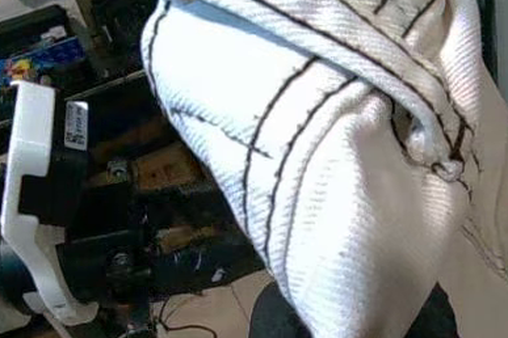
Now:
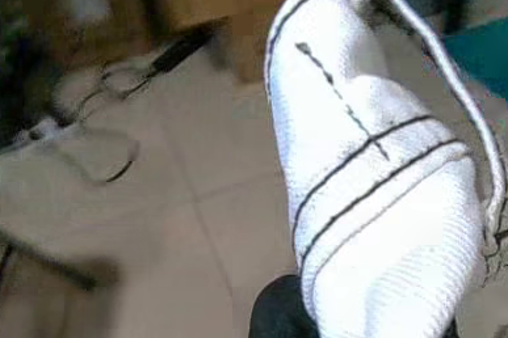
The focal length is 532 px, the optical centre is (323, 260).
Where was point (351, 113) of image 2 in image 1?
moved
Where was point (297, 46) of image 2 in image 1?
moved
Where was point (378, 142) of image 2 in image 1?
moved
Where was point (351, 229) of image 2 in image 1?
moved
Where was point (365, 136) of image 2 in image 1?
moved
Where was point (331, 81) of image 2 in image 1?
moved
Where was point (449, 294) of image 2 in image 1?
moved
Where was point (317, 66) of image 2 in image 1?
moved
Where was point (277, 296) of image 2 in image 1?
on the gripper
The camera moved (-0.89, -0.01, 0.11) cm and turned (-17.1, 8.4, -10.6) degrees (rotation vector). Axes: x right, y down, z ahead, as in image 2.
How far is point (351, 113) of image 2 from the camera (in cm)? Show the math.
Same point in image 1: it moved, so can't triangulate
Depth by eye ≈ 8.1 cm
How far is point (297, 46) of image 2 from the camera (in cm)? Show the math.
Same point in image 1: it moved, so can't triangulate
Depth by eye ≈ 9.2 cm
